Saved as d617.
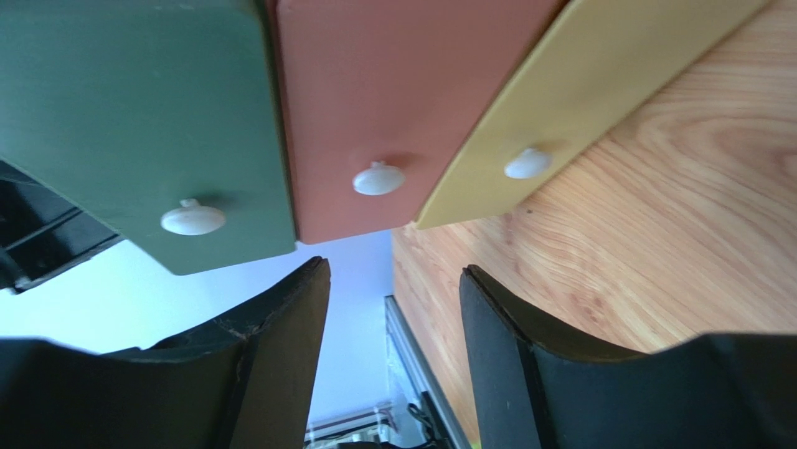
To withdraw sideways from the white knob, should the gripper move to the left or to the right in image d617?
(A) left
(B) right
B
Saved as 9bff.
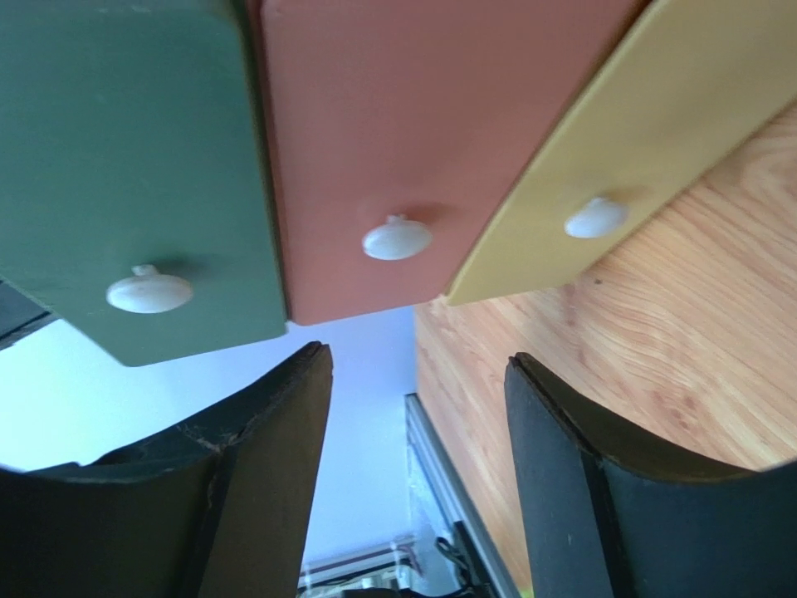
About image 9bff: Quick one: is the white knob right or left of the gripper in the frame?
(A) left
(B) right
A
